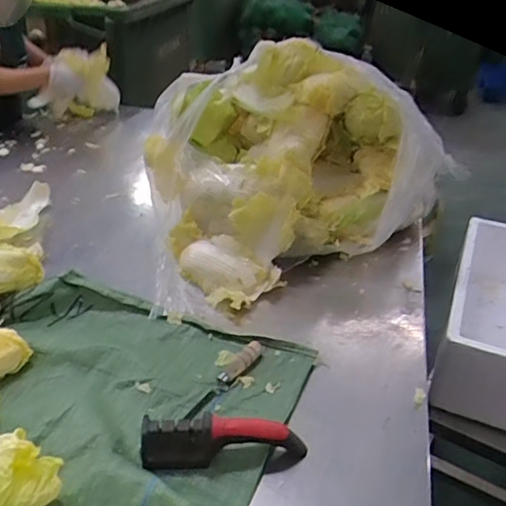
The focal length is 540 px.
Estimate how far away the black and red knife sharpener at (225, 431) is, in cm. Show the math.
Endpoints: (140, 453), (305, 445)
Physical span ~ 20.9 cm
Span in the image = sqrt((305 - 140)**2 + (453 - 445)**2) = 165 px
Depth = focal length * physical span / span in the image = 540 * 20.9 / 165 = 68.4 cm
